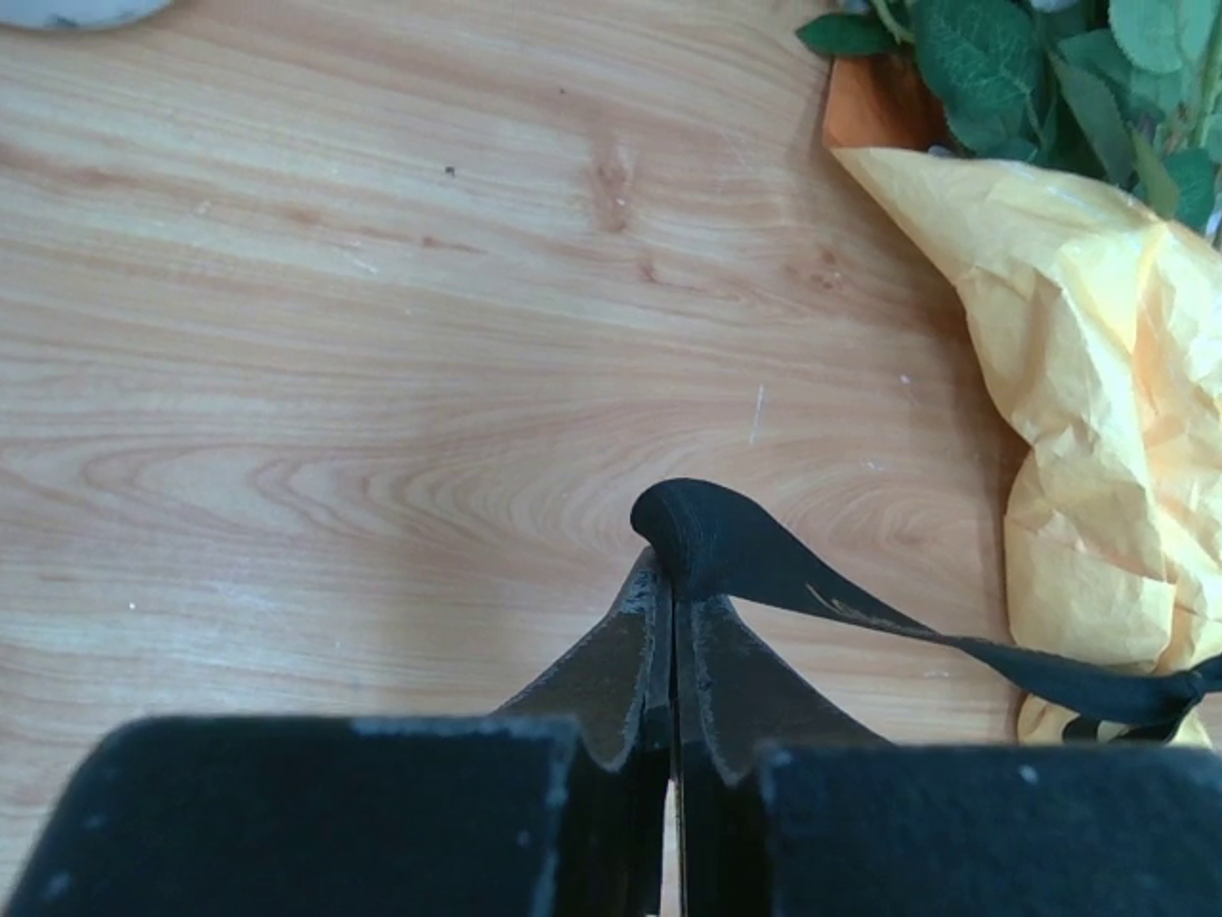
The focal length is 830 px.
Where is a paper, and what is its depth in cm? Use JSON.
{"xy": [1125, 344], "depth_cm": 28.4}
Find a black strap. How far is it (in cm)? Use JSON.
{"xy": [720, 564], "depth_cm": 13.4}
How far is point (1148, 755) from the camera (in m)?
0.03
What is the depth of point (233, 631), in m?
0.24
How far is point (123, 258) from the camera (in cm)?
23.5
